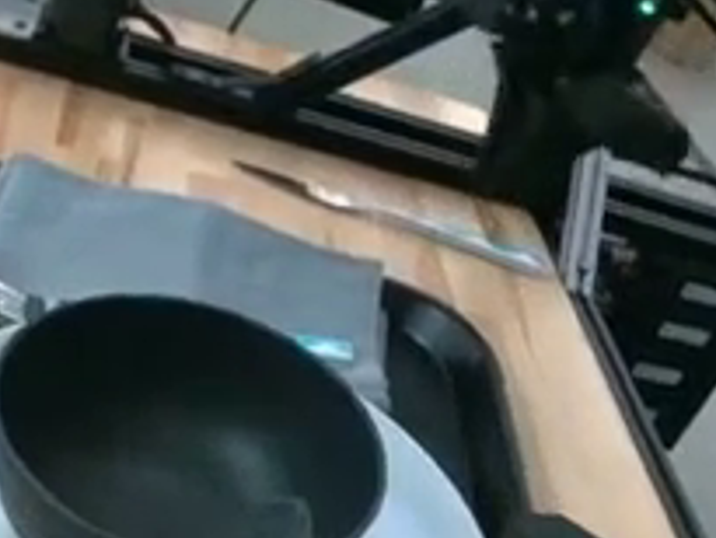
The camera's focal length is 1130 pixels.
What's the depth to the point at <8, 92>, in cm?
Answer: Roughly 77 cm
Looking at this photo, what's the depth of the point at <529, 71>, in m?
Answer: Roughly 0.67 m
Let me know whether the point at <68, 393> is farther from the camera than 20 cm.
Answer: Yes
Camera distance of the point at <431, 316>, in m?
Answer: Roughly 0.69 m
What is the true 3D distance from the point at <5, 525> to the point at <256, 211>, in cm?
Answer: Roughly 37 cm
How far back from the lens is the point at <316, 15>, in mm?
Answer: Roughly 1119 mm
